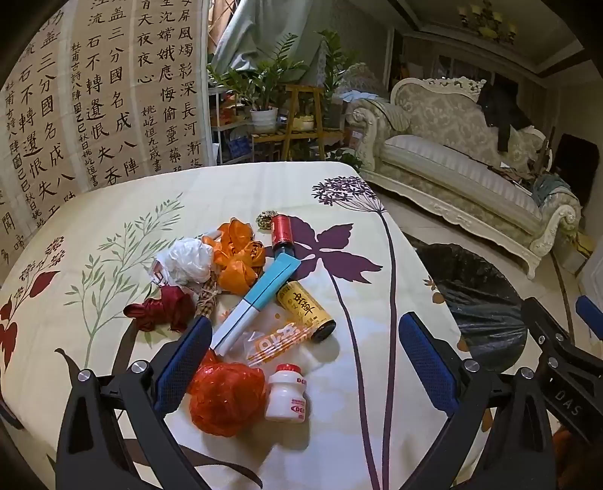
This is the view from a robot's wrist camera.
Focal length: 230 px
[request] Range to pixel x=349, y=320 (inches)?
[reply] 7.4 inches or so.
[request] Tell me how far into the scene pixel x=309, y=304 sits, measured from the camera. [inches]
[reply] It's 6.9 inches away.
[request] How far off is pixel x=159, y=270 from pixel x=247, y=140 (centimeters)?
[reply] Best guess: 139.6 centimeters.
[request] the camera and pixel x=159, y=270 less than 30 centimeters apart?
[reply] yep
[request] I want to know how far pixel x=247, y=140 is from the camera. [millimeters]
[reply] Roughly 1347 millimeters from the viewpoint.
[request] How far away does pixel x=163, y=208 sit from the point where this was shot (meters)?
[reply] Depth: 0.313 meters.
